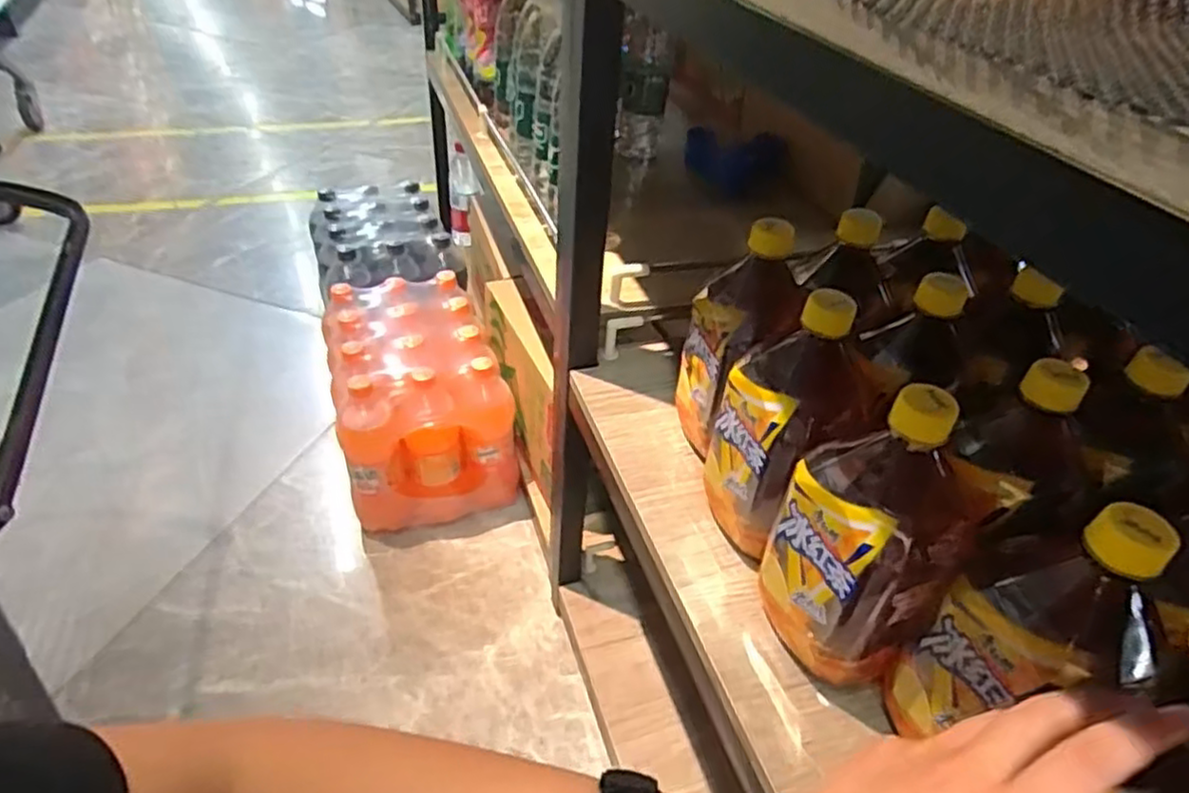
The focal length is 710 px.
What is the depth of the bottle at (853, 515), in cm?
43.0
